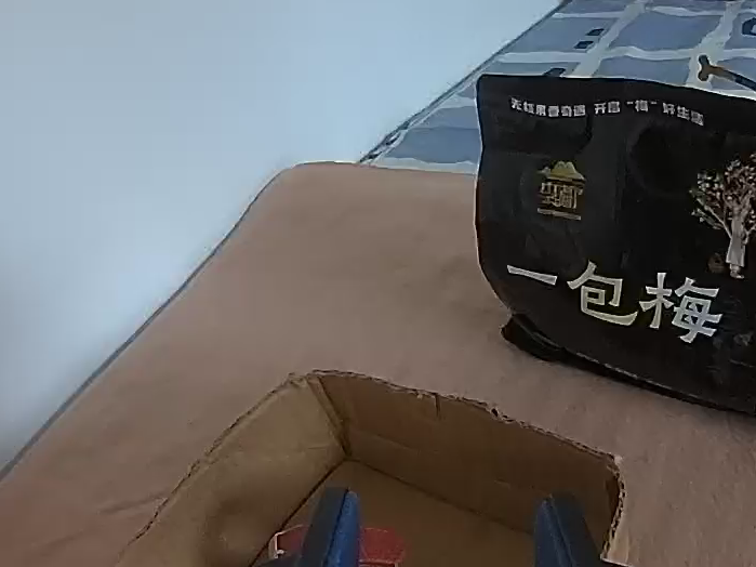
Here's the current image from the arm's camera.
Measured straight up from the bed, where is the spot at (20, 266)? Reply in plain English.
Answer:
Measured up from the bed, the spot at (20, 266) is at 4.1 in.
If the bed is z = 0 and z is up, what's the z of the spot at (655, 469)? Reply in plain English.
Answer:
Measured up from the bed, the spot at (655, 469) is at 0.0 in.
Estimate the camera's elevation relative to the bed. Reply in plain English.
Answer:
The lens's height over the bed is 10.0 in.
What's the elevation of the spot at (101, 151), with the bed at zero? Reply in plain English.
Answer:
Relative to the bed, the height of the spot at (101, 151) is 5.3 in.
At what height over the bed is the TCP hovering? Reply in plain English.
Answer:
The fingertips are 5.8 in off the bed.
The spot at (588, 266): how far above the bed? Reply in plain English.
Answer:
The spot at (588, 266) is 2.5 in above the bed.
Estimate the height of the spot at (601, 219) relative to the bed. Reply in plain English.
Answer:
Measured up from the bed, the spot at (601, 219) is at 3.4 in.
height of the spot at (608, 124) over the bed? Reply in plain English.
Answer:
Measured up from the bed, the spot at (608, 124) is at 5.0 in.
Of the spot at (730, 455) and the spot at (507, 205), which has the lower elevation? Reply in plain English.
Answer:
The one that's lower is the spot at (730, 455).
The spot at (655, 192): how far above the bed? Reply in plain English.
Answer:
Measured up from the bed, the spot at (655, 192) is at 3.9 in.
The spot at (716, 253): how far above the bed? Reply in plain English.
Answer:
Relative to the bed, the height of the spot at (716, 253) is 3.1 in.
